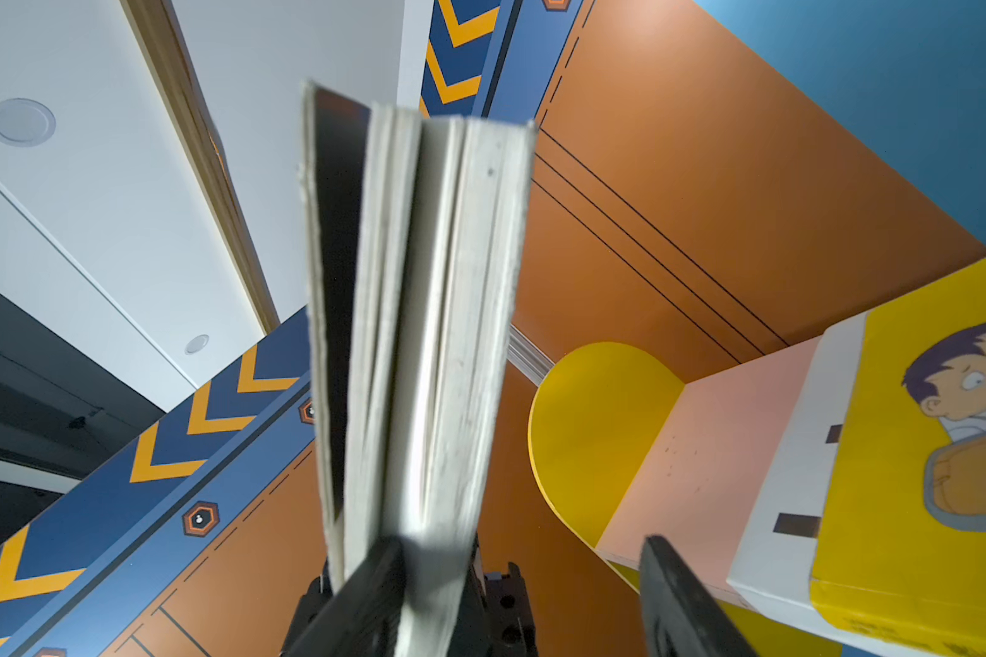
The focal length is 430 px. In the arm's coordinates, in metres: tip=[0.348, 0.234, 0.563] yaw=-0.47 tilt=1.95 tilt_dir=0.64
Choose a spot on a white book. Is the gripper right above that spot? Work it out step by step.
White book: at (793, 472)
Where the gripper would land: below the image
Offset right in the image: about 0.088 m
Offset up in the image: about 0.127 m
Image right, in the arm's axes = (cos(yaw), sin(yaw)) = (cos(-0.47), sin(-0.47)) = (0.892, -0.453)
Image up, in the arm's axes = (-sin(yaw), cos(yaw)) = (0.453, 0.892)
Move = offset right * image right + offset up * image up = 0.088 * (0.892, -0.453) + 0.127 * (0.453, 0.892) = (0.136, 0.073) m
Goal = tip + move = (0.348, 0.234) + (0.136, 0.073) = (0.484, 0.307) m
Distance to move = sqrt(0.136^2 + 0.073^2) = 0.154 m
Lined up (within 0.02 m)? 0.154 >= 0.02, so no
